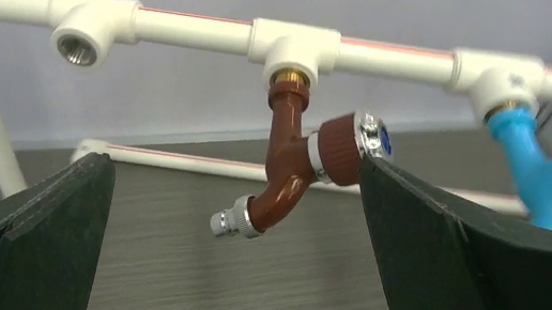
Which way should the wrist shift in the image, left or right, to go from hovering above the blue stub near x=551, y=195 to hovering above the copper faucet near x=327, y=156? left
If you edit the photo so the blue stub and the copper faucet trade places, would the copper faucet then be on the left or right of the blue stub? right
